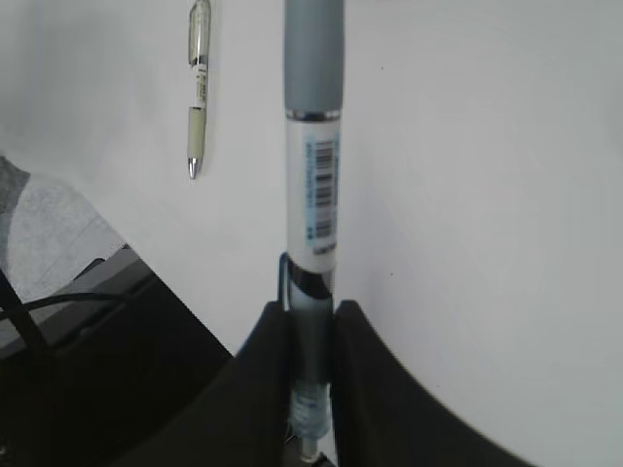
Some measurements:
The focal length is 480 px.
Q1. How far is the point at (571,192) from where the picture was taken? Round it. Tell me briefly.
A1. Looks like 0.35 m.

Q2. How far away from the viewer does the point at (17,196) sit? Round it. Tell me briefly.
A2. Depth: 1.11 m.

Q3. Is the point at (333,384) less than 0.08 m out from the lens? Reply YES or NO.
A3. NO

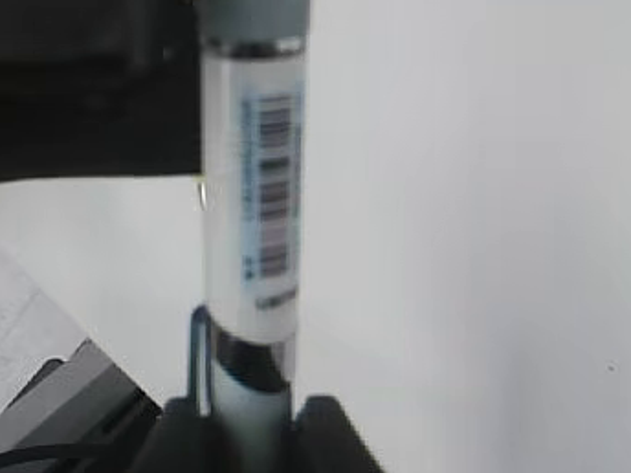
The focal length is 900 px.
Q4. How far is the point at (356,299) from where the picture was taken? Round it. Tell me briefly.
A4. Looks like 0.36 m.

Q5. How far away from the viewer does the point at (114,468) sit? Round it. Tell me briefly.
A5. Depth: 0.67 m.

Q6. Is the point at (358,118) less than 0.2 m out from the lens? Reply YES or NO.
A6. NO

